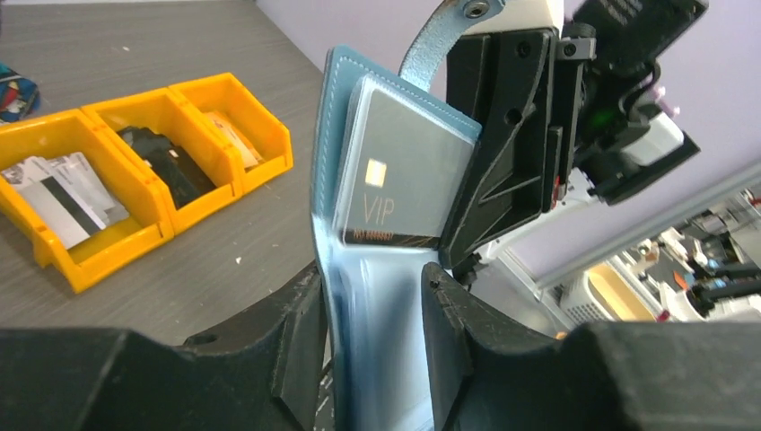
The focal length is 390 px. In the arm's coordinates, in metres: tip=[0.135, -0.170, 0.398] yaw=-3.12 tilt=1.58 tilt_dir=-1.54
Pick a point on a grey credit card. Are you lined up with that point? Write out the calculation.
Grey credit card: at (404, 171)
Where the gripper would land if lowered straight down: (373, 264)
Error right in the picture ~ 0.001 m
Error up in the picture ~ 0.032 m
Picture right, in the arm's axes = (cos(yaw), sin(yaw)) = (cos(-3.12), sin(-3.12)) = (-1.000, -0.022)
Picture up, in the arm's axes = (-sin(yaw), cos(yaw)) = (0.022, -1.000)
Move = error right * picture right + error up * picture up = 0.001 * (-1.000, -0.022) + 0.032 * (0.022, -1.000) = (0.000, -0.032) m
Target = tip + move = (0.135, -0.170) + (0.000, -0.032) = (0.135, -0.202) m
Distance to move = sqrt(0.000**2 + (-0.032)**2) = 0.032 m
Lined up (within 0.02 m)? 0.032 >= 0.02, so no
